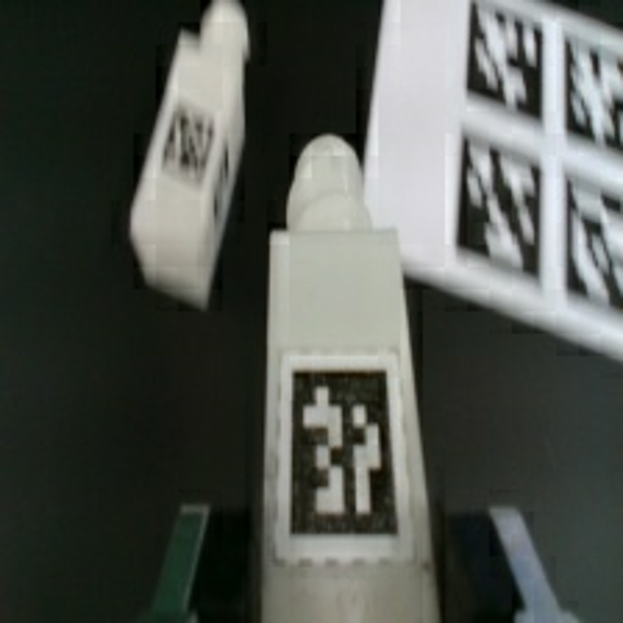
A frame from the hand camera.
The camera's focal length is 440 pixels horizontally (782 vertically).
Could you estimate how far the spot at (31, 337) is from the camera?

20.5 centimetres

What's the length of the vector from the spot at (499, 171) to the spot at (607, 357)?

7.9 centimetres

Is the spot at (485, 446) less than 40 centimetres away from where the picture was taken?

yes

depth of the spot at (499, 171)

24.9 centimetres

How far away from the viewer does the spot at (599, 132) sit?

26.3 centimetres

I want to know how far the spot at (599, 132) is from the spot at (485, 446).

13.9 centimetres

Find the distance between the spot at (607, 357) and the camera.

23.3 centimetres

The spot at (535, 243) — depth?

24.2 centimetres

